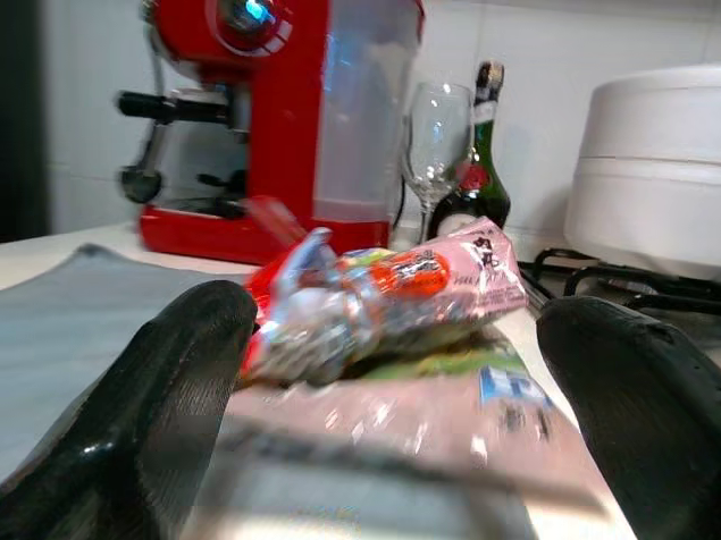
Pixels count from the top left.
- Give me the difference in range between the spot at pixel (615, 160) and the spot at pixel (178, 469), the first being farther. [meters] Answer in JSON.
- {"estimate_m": 0.350}
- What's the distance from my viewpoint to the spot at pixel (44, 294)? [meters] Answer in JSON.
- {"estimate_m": 0.294}
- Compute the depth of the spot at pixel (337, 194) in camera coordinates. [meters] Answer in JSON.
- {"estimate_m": 0.429}
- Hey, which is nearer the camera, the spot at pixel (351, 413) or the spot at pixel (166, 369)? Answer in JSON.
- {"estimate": "spot at pixel (166, 369)"}
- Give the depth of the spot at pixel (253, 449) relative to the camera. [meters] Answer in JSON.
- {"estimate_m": 0.141}
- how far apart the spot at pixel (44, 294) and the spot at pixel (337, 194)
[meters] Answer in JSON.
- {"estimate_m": 0.243}
